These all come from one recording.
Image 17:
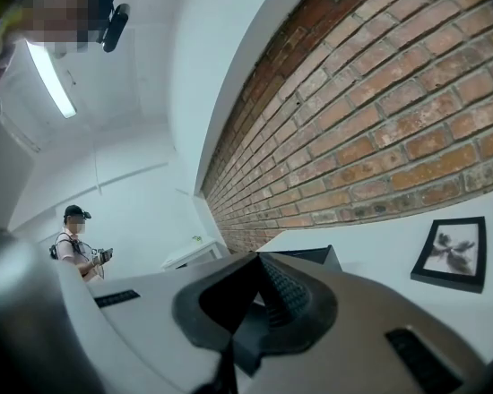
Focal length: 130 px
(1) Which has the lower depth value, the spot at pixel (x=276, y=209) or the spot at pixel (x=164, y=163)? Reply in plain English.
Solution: Checking the spot at pixel (x=276, y=209) against the spot at pixel (x=164, y=163), the one with less depth is the spot at pixel (x=276, y=209).
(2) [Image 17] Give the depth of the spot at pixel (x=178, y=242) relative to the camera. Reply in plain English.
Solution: The spot at pixel (x=178, y=242) lies at roughly 192.9 cm from the camera.
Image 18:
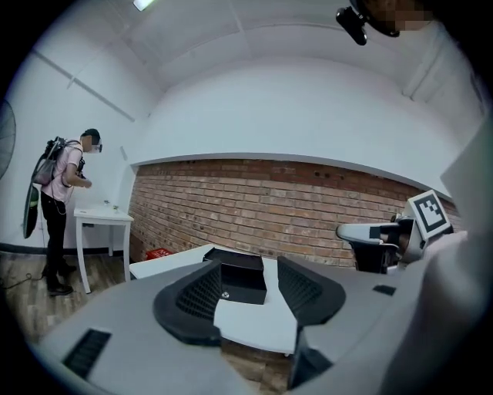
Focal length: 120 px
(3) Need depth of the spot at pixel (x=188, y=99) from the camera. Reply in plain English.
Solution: Along the camera's viewing axis, the spot at pixel (x=188, y=99) is 111.5 cm out.
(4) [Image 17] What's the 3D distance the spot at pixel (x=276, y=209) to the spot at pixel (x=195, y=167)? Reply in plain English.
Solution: The vector from the spot at pixel (x=276, y=209) to the spot at pixel (x=195, y=167) has a length of 96.6 cm.
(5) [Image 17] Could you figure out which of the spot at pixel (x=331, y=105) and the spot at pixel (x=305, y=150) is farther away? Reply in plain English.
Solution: Between the spot at pixel (x=331, y=105) and the spot at pixel (x=305, y=150), the greater distance from the camera belongs to the spot at pixel (x=305, y=150).
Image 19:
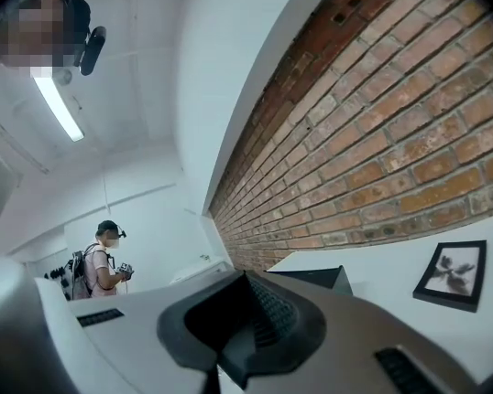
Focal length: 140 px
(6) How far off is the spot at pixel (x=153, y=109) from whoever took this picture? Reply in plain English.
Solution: The spot at pixel (x=153, y=109) lies at roughly 177.4 cm from the camera.
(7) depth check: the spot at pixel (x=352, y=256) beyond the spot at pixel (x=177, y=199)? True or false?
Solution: false
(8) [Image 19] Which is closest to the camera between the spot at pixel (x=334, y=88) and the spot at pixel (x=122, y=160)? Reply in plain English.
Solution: Looking at the spot at pixel (x=334, y=88) and the spot at pixel (x=122, y=160), the camera sits closer to the spot at pixel (x=334, y=88).
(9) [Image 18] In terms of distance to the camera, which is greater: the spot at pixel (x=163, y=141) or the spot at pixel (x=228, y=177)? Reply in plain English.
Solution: Comparing the spot at pixel (x=228, y=177) and the spot at pixel (x=163, y=141), the more distant object is the spot at pixel (x=163, y=141).
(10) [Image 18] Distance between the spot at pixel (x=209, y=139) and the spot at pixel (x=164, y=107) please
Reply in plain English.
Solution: Measured point to point, the spot at pixel (x=209, y=139) and the spot at pixel (x=164, y=107) are 141.5 cm apart.
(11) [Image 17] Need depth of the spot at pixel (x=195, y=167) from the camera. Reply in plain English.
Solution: The spot at pixel (x=195, y=167) is at a depth of 128.8 cm.
